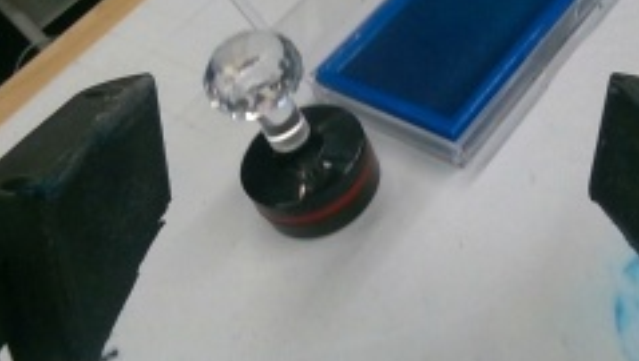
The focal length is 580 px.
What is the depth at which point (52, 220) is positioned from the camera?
7.1 centimetres

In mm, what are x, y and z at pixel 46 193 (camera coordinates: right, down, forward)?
(-32, 1, 70)

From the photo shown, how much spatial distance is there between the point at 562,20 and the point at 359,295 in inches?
5.48

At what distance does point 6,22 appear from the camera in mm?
1566

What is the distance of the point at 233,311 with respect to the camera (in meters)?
0.226

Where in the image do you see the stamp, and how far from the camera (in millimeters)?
(308, 169), 220 millimeters

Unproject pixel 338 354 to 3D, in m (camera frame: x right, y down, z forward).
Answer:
(0.007, 0.058, 0.199)

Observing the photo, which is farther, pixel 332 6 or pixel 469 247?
pixel 332 6

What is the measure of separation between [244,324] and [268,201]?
0.046 m

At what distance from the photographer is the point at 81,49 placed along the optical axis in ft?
1.521

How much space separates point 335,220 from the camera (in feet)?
0.735

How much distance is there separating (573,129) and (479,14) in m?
0.071

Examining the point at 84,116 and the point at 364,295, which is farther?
the point at 364,295

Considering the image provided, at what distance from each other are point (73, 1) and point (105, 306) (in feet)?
5.941

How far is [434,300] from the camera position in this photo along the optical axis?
0.196 metres

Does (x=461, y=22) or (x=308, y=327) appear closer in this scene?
(x=308, y=327)

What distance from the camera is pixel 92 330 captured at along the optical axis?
80 millimetres

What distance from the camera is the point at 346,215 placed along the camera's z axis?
0.225 meters
